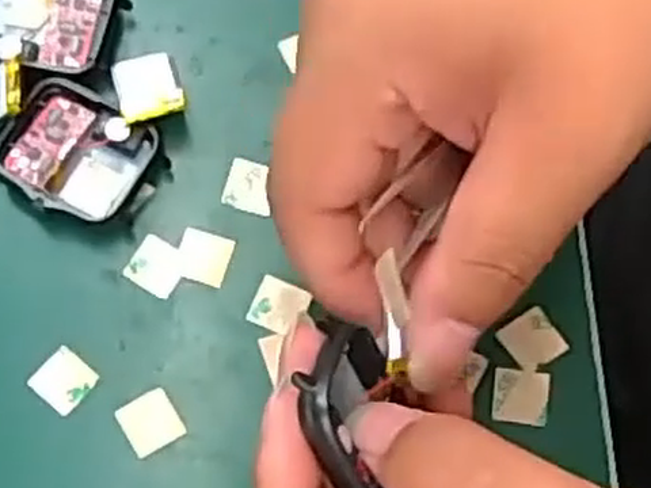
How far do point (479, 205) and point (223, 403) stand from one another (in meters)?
0.100

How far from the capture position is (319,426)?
0.691 feet

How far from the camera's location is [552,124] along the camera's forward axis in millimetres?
214

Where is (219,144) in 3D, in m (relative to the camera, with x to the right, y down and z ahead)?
(-0.033, -0.030, 0.304)

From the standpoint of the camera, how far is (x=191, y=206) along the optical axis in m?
0.297

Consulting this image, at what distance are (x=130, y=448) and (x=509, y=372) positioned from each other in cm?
11.0

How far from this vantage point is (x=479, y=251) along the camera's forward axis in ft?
0.722

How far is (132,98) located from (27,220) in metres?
0.048

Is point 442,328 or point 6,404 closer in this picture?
point 442,328

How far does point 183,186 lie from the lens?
0.299 meters

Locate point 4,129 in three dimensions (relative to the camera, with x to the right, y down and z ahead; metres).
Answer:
(-0.095, -0.034, 0.290)

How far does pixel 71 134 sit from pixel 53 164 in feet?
0.037

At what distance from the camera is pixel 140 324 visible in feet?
0.926

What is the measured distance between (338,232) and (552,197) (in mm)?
48

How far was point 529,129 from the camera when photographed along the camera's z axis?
8.44 inches

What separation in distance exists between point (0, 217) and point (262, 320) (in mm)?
84

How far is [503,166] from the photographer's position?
0.711 ft

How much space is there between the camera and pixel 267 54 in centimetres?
31.5

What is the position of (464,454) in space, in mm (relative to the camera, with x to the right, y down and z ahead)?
(28, 43, 199)

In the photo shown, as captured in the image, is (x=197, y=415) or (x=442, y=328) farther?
(x=197, y=415)
